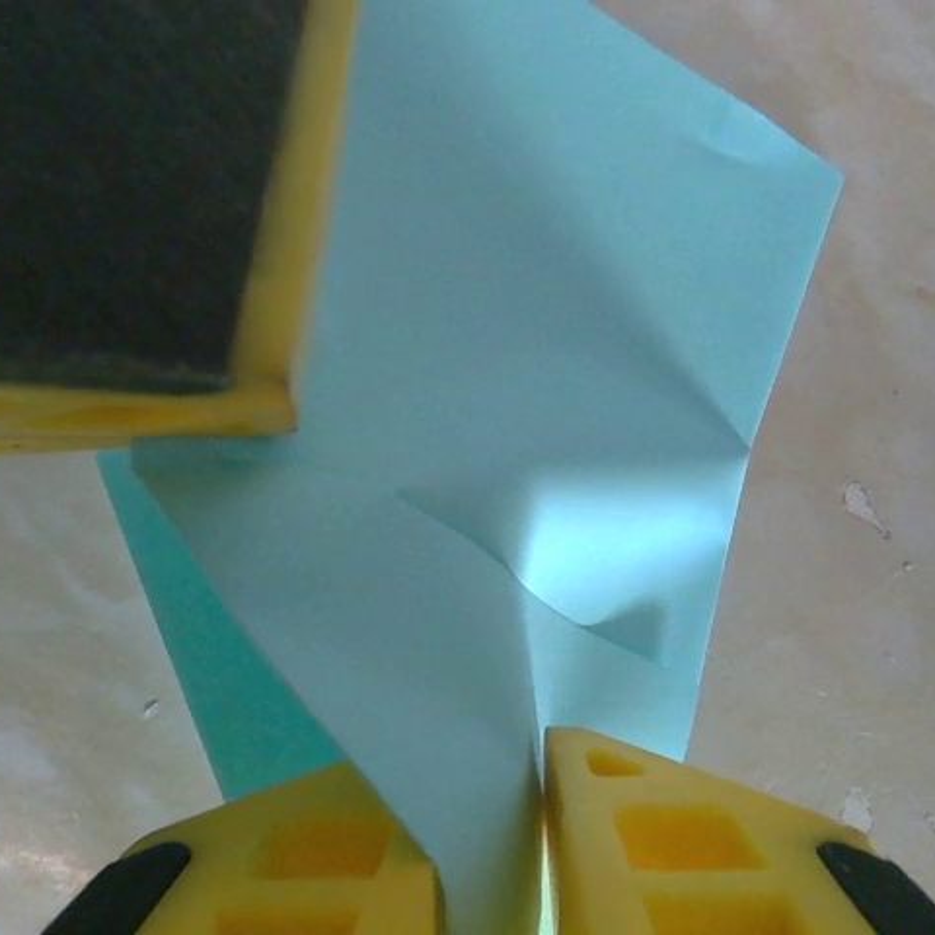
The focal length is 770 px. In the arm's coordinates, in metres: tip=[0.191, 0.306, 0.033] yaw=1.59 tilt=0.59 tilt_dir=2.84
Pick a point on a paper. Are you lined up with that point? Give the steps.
Paper: pixel (542, 332)
Where the gripper would land: (508, 765)
Gap right in the image ≈ 0.012 m
Gap up in the image ≈ 0.063 m
Image right, in the arm's axes = (cos(yaw), sin(yaw)) = (cos(1.59), sin(1.59)) = (-0.019, 1.000)
Image up, in the arm's axes = (-sin(yaw), cos(yaw)) = (-1.000, -0.019)
Move = gap right × image right + gap up × image up = 0.012 × (-0.019, 1.000) + 0.063 × (-1.000, -0.019) = (-0.063, 0.011) m
Goal = tip + move = (0.191, 0.306) + (-0.063, 0.011) = (0.128, 0.317) m
Distance to move = √((-0.063)² + 0.011²) = 0.064 m
Lined up (within 0.02 m)? 0.064 ≥ 0.02, so no
